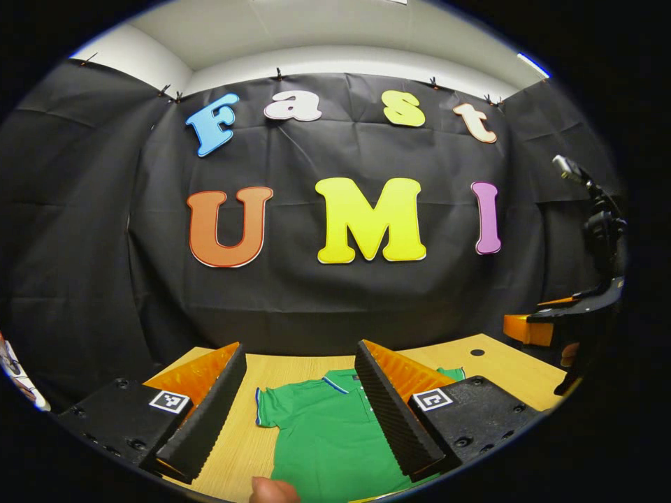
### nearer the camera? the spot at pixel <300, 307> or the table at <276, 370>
The table at <276, 370>

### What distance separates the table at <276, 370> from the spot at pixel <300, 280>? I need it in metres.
0.300 m

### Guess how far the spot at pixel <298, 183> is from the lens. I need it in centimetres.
68.5 cm

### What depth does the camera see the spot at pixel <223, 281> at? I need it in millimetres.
614 mm

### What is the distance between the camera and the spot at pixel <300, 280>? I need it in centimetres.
63.1 cm

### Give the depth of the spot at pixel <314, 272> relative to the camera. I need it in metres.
0.635 m

